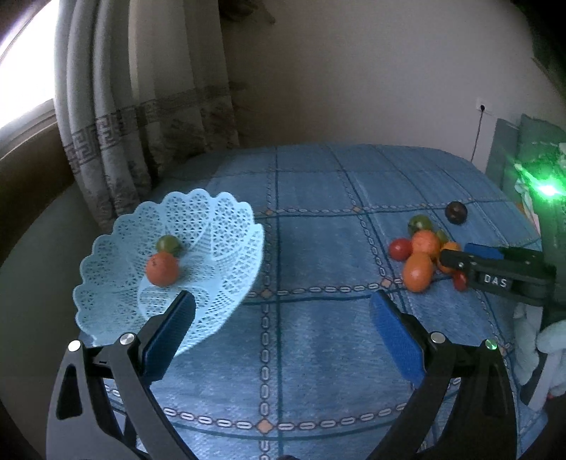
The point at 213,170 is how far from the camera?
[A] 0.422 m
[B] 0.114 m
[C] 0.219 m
A
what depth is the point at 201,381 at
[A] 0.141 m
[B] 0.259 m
A
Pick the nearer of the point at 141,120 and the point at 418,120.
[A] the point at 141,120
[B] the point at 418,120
A
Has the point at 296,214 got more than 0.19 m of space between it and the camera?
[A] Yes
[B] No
A
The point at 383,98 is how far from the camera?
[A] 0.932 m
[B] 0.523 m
A
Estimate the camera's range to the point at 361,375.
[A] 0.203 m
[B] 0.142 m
B
